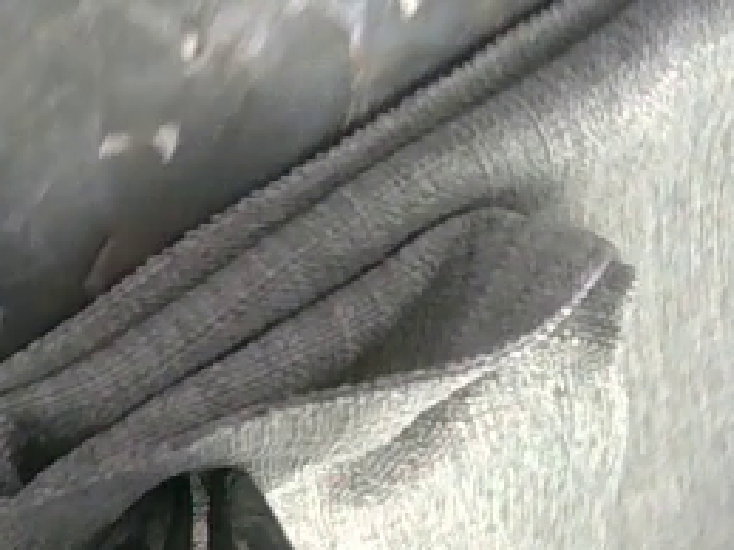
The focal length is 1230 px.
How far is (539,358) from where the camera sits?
158mm

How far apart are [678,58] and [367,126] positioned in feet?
0.138

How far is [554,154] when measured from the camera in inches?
6.06

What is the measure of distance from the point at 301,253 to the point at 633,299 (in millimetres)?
65

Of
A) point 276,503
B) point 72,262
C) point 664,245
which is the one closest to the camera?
point 72,262

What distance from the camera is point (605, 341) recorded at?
16.7 centimetres

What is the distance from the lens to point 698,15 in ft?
0.515

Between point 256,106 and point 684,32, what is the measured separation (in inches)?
2.27

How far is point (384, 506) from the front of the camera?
163 mm

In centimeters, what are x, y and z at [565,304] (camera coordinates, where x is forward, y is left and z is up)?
(14.7, -2.3, -0.4)

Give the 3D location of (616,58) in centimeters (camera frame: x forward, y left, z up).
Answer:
(15.3, -2.9, 2.6)

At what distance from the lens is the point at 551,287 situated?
148mm

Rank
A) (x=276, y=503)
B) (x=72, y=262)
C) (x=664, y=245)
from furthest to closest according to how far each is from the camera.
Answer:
(x=664, y=245) → (x=276, y=503) → (x=72, y=262)

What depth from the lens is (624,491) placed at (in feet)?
0.718

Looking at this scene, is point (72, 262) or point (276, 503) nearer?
point (72, 262)

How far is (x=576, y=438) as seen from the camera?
18.1 cm

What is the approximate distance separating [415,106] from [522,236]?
21 millimetres

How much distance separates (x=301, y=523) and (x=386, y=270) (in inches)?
1.36

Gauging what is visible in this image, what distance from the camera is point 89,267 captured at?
127 millimetres

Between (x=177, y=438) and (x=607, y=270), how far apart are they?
0.058m

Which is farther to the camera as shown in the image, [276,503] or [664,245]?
[664,245]

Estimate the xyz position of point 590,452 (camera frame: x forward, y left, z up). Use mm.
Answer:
(187, -33, -27)
